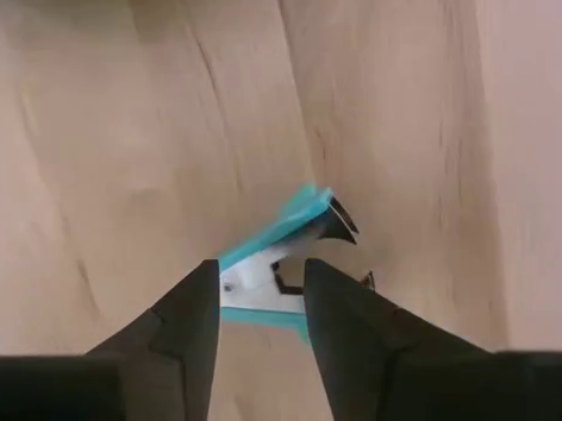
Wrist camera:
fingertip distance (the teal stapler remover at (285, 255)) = 0.015 m
